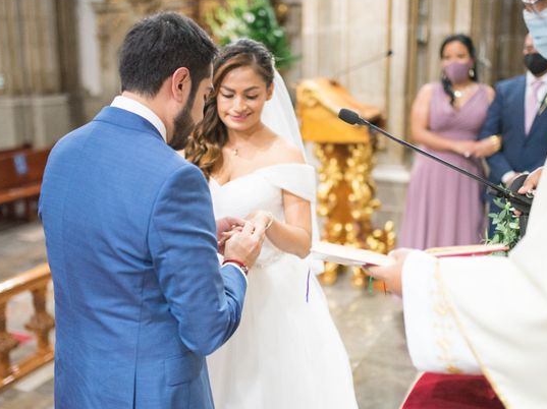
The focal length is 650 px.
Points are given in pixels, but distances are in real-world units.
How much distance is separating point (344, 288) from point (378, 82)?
174cm

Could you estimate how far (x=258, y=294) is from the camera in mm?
2543

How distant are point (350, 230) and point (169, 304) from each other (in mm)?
3882

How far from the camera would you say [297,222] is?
8.28 ft

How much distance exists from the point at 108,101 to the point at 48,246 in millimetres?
10190

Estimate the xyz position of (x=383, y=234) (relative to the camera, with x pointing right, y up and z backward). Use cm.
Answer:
(91, -25, -539)

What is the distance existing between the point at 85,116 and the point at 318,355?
32.6 ft

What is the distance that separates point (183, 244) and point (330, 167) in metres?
3.87

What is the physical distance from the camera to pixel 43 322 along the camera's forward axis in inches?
165

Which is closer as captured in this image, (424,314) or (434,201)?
(424,314)

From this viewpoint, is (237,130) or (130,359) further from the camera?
(237,130)

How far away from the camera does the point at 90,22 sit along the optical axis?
11.5m

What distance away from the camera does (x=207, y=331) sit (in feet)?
5.16

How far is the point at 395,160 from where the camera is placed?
5667mm

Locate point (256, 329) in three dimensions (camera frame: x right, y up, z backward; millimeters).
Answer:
(-68, -488, -2536)

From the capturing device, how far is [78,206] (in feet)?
5.25

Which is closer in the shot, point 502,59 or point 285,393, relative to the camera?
point 285,393

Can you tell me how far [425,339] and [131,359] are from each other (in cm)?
72

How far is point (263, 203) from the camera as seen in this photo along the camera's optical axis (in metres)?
2.49

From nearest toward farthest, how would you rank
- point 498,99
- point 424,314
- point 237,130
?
1. point 424,314
2. point 237,130
3. point 498,99

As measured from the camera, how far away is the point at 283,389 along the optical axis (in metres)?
2.59

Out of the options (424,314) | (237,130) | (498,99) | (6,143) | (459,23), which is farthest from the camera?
(6,143)

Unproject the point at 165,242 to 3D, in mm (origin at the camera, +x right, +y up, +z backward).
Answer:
(-250, -88, -1500)
